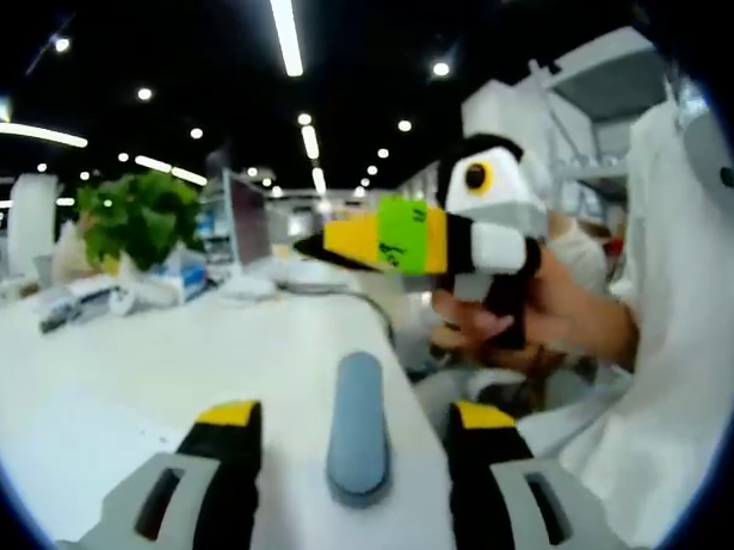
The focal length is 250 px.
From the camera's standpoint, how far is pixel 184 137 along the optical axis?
3100 millimetres

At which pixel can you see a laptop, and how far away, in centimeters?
(247, 220), 59.3 centimeters

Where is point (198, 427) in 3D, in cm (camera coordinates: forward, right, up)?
(6.6, -6.2, -5.5)

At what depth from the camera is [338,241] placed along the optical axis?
9.6 centimetres

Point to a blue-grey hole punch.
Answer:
(356, 451)

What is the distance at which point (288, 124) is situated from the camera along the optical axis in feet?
11.53

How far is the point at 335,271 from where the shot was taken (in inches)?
29.18

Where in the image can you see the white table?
[127, 375]

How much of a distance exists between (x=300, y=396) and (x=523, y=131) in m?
2.45

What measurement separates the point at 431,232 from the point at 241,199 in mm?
598

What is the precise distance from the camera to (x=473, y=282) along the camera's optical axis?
0.15 meters

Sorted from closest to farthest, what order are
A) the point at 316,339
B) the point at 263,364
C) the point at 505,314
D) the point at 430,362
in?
the point at 505,314 < the point at 263,364 < the point at 316,339 < the point at 430,362

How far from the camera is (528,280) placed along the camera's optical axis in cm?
15.1

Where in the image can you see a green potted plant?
(131, 220)

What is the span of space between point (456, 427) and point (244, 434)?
0.08 meters

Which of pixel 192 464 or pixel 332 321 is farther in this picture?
pixel 332 321

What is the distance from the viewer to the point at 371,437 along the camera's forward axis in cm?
8.2

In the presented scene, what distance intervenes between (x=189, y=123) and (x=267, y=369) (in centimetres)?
449.2

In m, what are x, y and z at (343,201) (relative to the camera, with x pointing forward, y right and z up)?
(6.105, -0.585, 1.831)

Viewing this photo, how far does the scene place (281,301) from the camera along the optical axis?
1.389 feet

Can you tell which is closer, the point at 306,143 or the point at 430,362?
the point at 430,362
